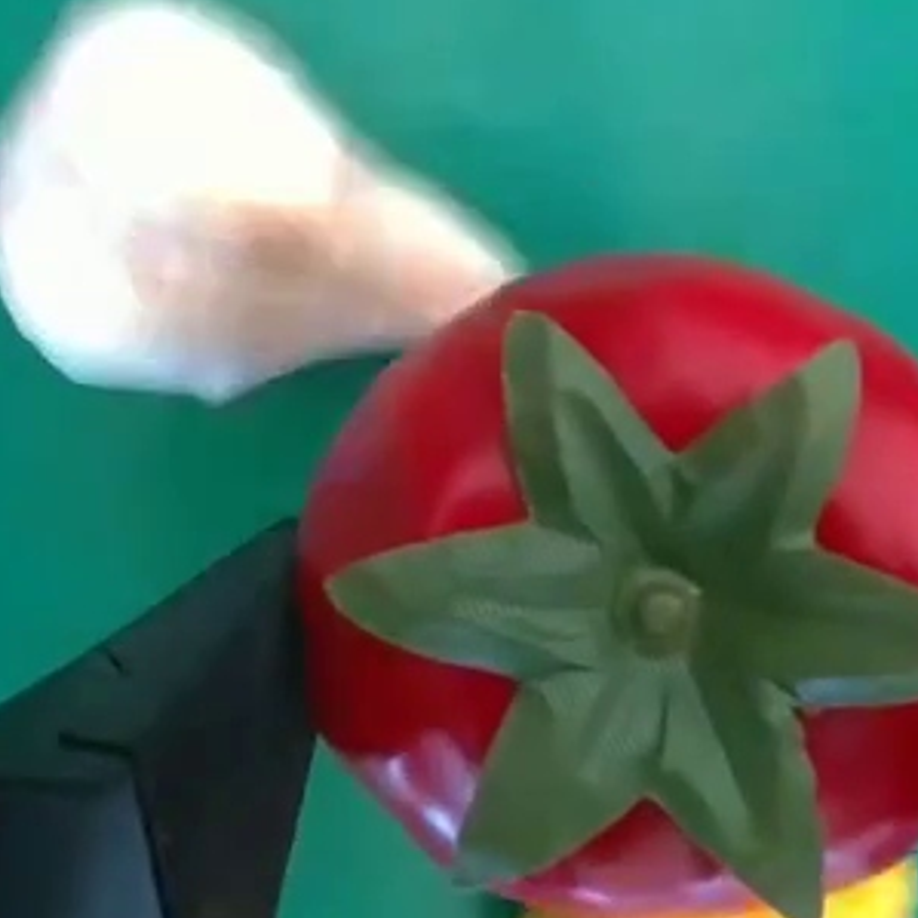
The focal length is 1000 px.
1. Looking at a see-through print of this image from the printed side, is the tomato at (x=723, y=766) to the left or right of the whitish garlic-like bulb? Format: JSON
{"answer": "right"}
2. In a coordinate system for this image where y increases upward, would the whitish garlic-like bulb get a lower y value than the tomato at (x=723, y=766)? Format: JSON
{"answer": "no"}
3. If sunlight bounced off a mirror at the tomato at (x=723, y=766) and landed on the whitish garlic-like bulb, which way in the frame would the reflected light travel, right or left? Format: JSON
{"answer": "left"}
